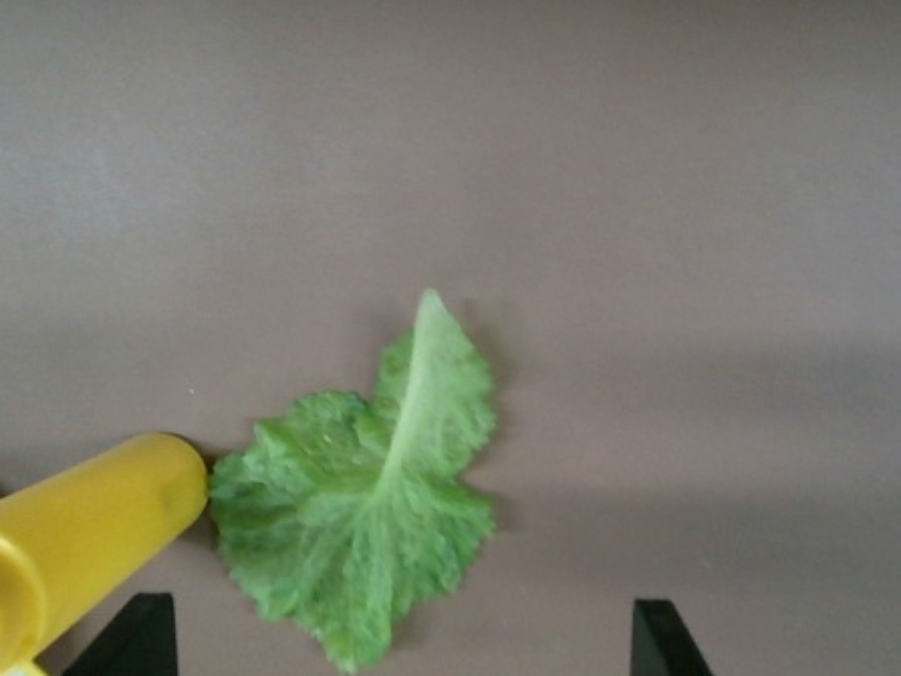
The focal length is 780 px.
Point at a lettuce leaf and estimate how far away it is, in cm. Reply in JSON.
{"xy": [347, 519], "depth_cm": 33.9}
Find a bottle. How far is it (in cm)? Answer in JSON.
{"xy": [7, 576], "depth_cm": 21.8}
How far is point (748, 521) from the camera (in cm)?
35.2
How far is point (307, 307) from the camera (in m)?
0.350
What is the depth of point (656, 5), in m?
0.333
